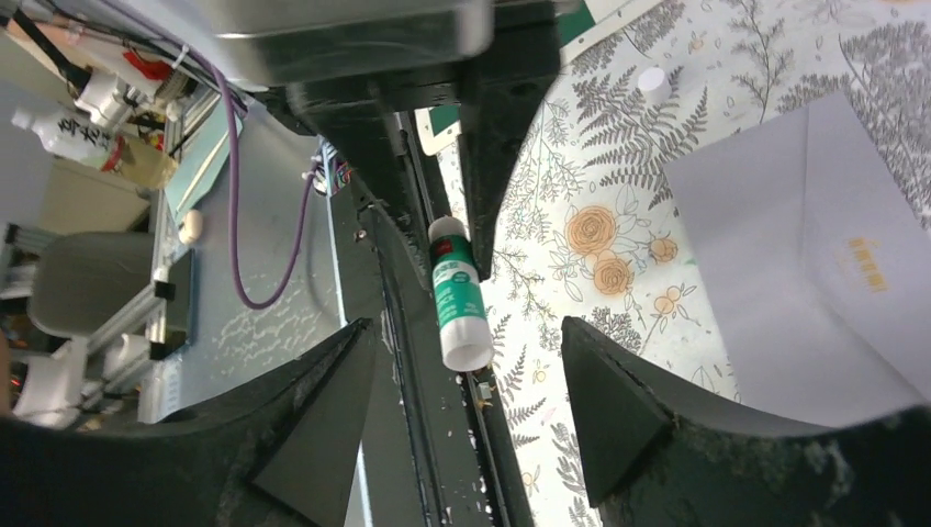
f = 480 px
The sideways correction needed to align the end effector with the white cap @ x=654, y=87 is 13.5 cm to the right.
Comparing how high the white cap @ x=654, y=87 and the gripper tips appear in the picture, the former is higher.
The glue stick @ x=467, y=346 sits 2.7 cm from the gripper's fingertips.
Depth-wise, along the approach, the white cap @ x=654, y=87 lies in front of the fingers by 24.0 cm.
